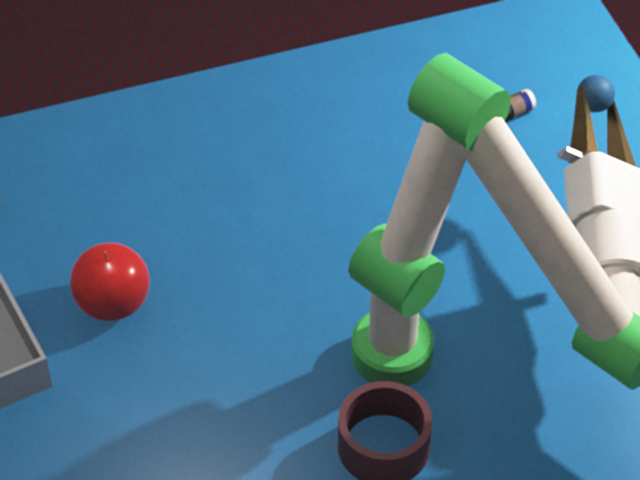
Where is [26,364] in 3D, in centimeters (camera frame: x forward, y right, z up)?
(165.4, -29.1, -12.4)

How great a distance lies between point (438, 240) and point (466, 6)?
4.020 ft

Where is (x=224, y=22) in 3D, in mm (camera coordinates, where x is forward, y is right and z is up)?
(2940, -169, 384)

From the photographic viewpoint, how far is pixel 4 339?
173.1 centimetres

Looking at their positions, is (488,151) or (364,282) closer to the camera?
(488,151)

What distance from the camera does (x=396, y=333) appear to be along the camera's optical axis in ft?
5.411

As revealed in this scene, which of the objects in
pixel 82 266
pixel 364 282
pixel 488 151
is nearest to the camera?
pixel 488 151

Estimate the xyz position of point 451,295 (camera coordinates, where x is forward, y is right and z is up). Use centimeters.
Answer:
(177.3, 14.0, -5.9)

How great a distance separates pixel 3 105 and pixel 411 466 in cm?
142.3

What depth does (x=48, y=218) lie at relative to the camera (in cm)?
184.3

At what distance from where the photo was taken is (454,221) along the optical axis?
72.44 inches

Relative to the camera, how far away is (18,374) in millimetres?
1655

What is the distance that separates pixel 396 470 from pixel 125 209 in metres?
0.461

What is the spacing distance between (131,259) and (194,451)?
21.3cm

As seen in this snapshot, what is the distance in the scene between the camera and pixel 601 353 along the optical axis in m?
1.578

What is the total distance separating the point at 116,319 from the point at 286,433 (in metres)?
0.219

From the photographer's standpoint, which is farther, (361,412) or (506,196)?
(361,412)

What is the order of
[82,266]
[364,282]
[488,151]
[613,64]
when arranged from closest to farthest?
[488,151] → [364,282] → [82,266] → [613,64]

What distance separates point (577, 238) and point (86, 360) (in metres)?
0.524

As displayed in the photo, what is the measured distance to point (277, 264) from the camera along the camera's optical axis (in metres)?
1.800

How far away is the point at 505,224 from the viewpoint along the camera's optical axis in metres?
1.837

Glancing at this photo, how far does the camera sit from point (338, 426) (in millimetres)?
1613
